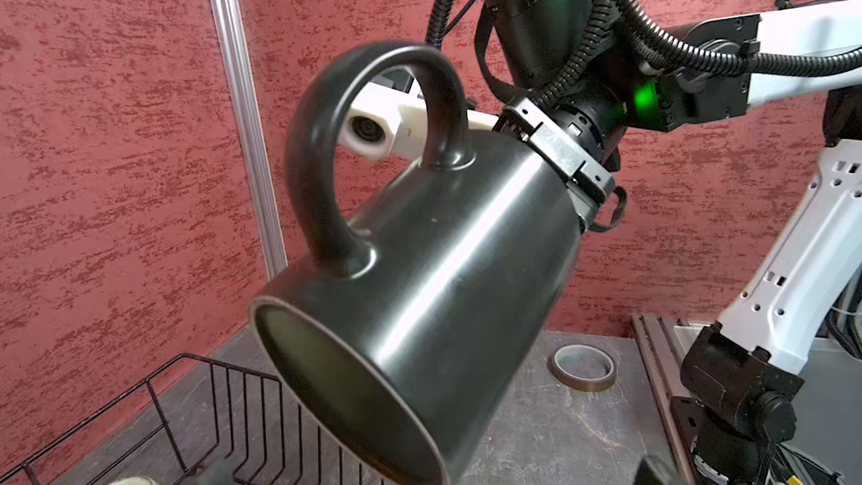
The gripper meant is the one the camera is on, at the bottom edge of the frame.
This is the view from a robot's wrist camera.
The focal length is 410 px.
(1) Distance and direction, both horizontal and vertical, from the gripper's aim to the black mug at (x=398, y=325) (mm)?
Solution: left: 9 / up: 22
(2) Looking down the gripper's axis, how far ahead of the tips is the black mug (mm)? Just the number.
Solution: 26
